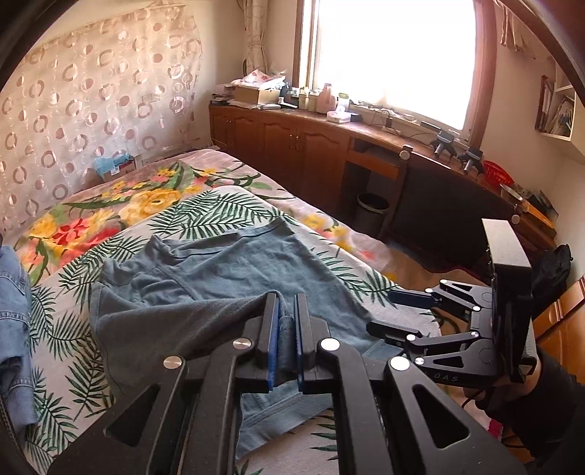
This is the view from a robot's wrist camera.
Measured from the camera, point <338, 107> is 122.1 centimetres away.
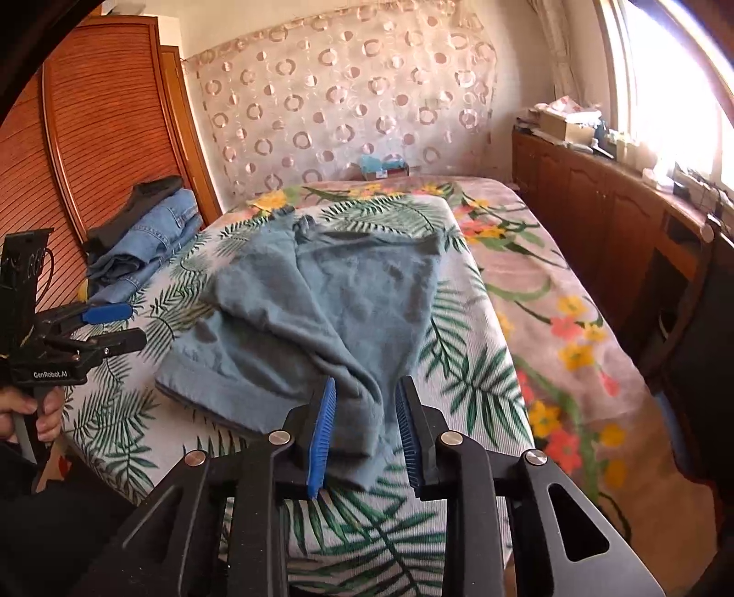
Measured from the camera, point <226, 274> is 26.9 centimetres away.
